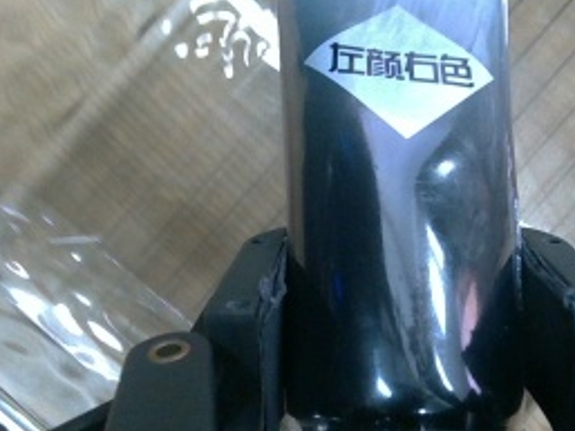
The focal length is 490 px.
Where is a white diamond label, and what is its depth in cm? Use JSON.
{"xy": [390, 61], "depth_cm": 7.8}
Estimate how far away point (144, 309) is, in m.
0.14
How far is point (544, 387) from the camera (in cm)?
7.9
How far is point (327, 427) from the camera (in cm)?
7.5
